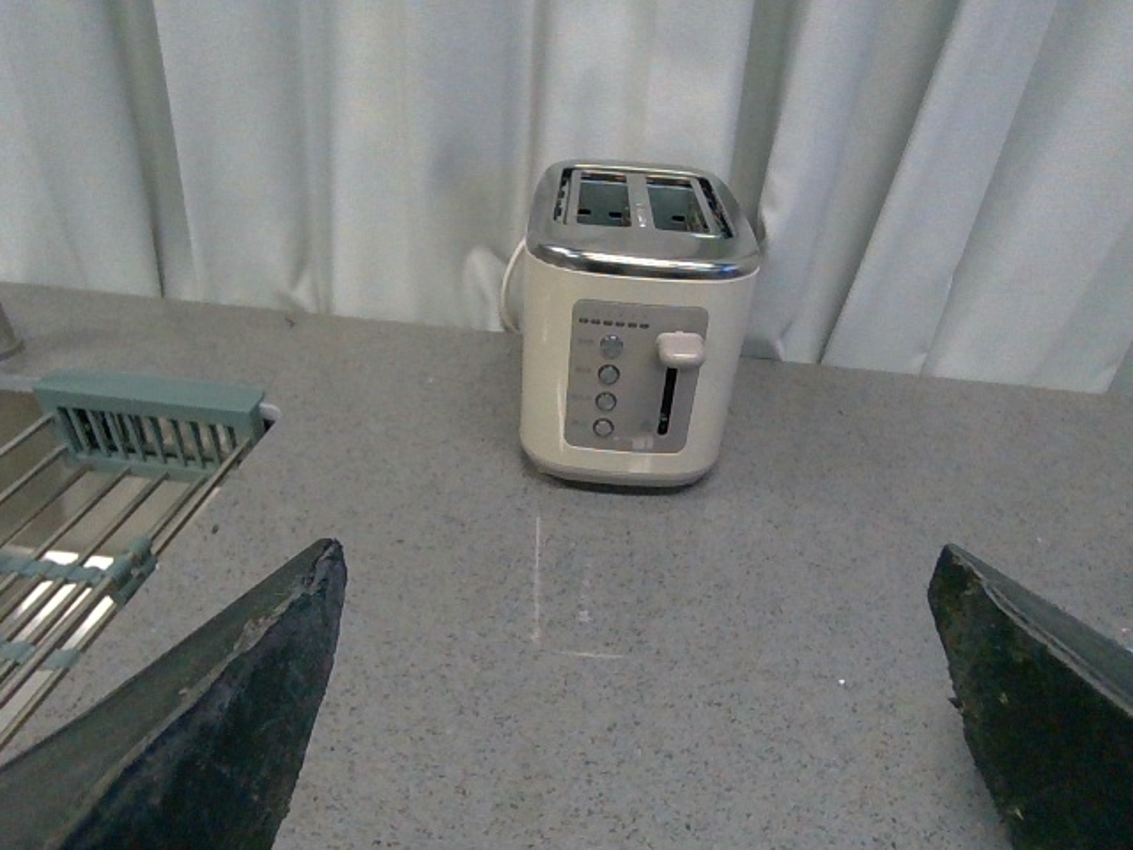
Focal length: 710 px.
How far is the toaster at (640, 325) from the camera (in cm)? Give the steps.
Real span ≈ 14.1 cm
Edges: (523, 313), (742, 336)
Span in the image = sqrt((742 - 523)^2 + (336 - 313)^2) = 220 px
Depth = focal length * real span / span in the image = 710 * 14.1 / 220 = 45.5 cm
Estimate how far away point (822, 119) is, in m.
0.57
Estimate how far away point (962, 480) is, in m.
0.56
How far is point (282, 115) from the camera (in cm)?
65.2
